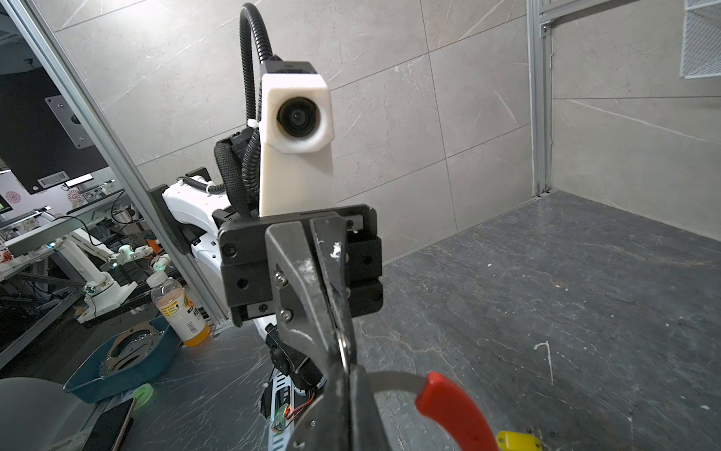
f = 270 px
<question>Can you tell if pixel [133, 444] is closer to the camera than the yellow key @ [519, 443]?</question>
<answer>Nope.</answer>
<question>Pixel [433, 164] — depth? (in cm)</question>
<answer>77.9 cm.</answer>
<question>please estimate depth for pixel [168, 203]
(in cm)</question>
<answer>41.7 cm.</answer>
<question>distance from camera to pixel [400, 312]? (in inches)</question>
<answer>23.5 in.</answer>
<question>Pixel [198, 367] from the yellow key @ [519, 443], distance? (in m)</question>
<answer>0.644 m.</answer>
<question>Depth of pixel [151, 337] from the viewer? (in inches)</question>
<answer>27.7 in.</answer>
